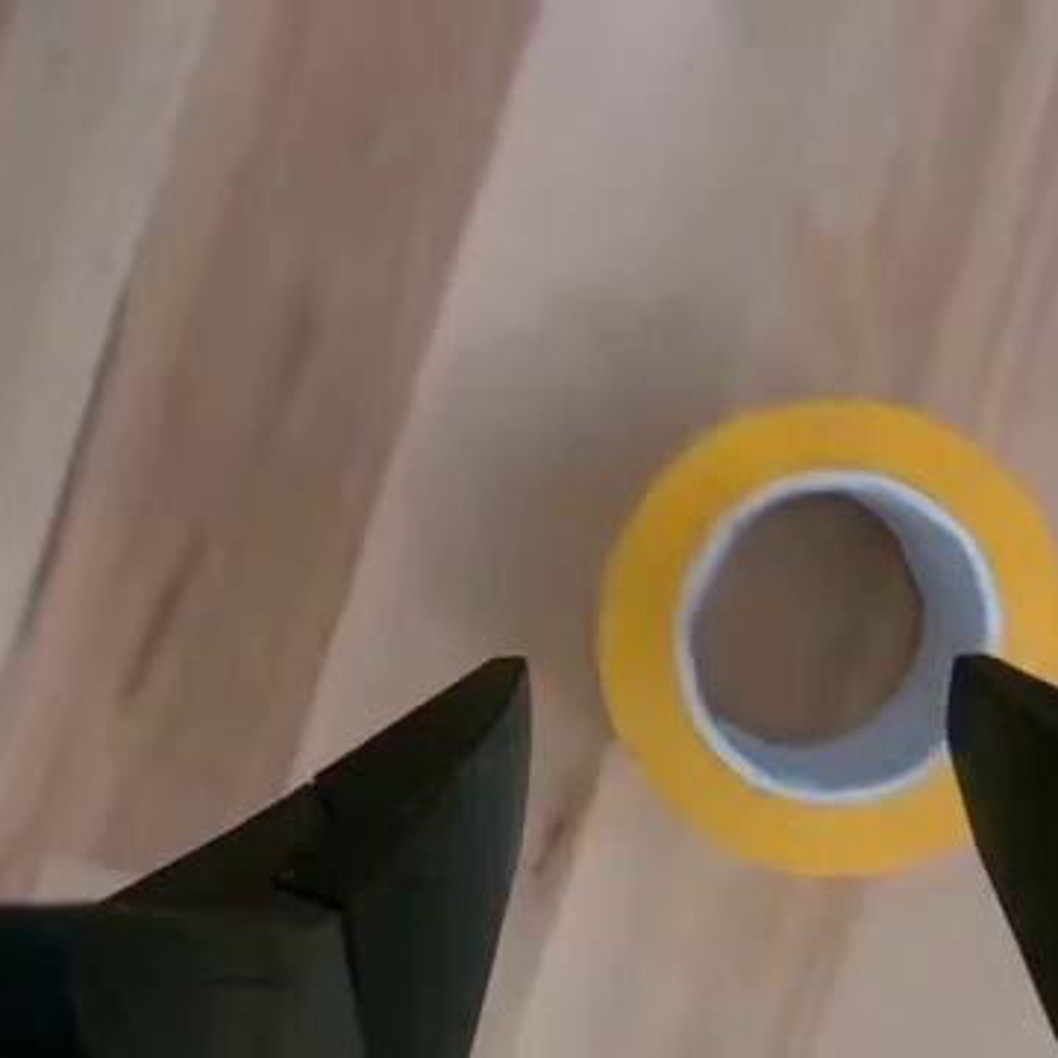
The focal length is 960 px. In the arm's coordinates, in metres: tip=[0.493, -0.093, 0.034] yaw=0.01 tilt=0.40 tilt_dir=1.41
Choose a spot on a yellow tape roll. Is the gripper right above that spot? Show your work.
Yellow tape roll: pixel (839, 806)
Spot straight below the gripper: (714, 665)
Gap right in the image ≈ 0.013 m
Gap up in the image ≈ -0.015 m
Image right, in the arm's axes = (cos(yaw), sin(yaw)) = (cos(0.01), sin(0.01)) = (1.000, 0.010)
Image up, in the arm's axes = (-sin(yaw), cos(yaw)) = (-0.010, 1.000)
Move = gap right × image right + gap up × image up = 0.013 × (1.000, 0.010) + (-0.015) × (-0.010, 1.000) = (0.013, -0.015) m
New position = tip + move = (0.493, -0.093) + (0.013, -0.015) = (0.506, -0.108) m
Length of the move = √(0.013² + (-0.015)²) = 0.01985 m
Lined up (within 0.02 m)? 0.01985 < 0.02, so yes
